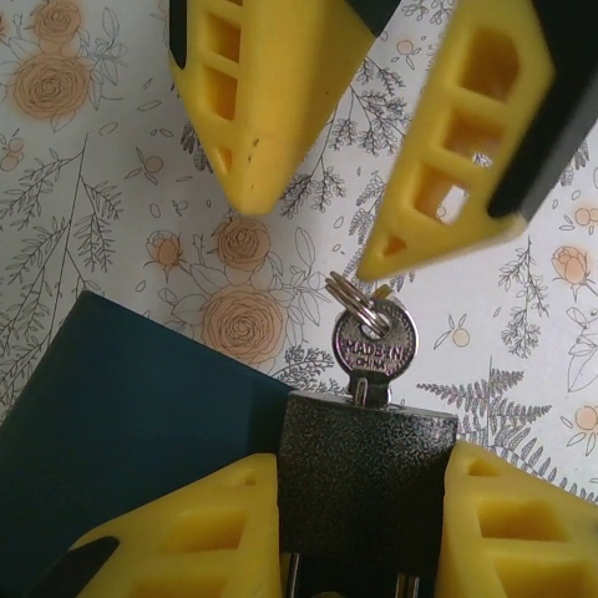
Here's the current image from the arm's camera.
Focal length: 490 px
The dark grey padlock: nearer than 26 millimetres to the end effector's fingertips?
(A) No (B) Yes
B
The slim silver key at (375, 360): nearer than 12 millimetres to the end effector's fingertips?
(A) Yes (B) No
B
